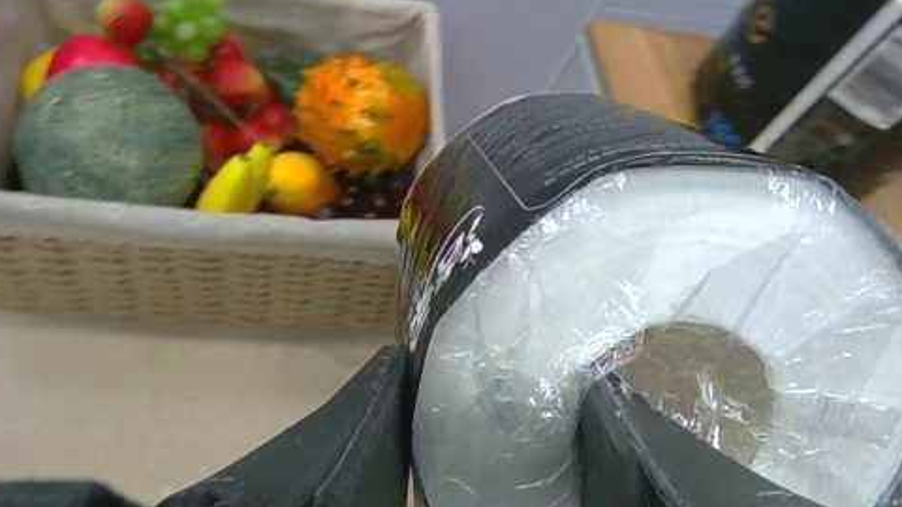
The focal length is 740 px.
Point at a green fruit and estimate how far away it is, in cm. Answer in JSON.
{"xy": [106, 132], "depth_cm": 48.1}
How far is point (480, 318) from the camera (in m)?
0.12
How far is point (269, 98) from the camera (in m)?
0.65
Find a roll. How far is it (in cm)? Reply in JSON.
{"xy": [587, 239], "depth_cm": 11.5}
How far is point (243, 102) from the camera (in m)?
0.61
